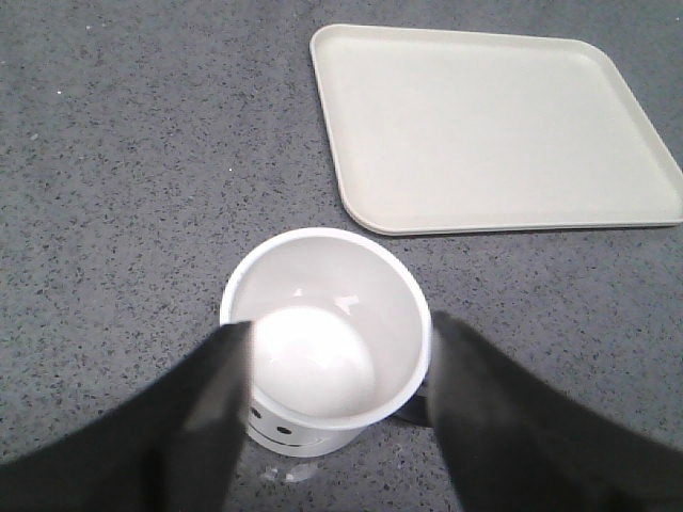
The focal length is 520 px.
Of the surface at [232, 31] and the surface at [544, 345], which lies nearer to the camera? Return JSON.
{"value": "surface at [544, 345]"}
Is the gap between the camera and the surface at [406, 326] smaller than 490 millimetres? Return JSON.
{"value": true}
At what distance from the camera does the surface at [201, 358] appear? (Unit: mm) Return JSON.
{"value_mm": 97}
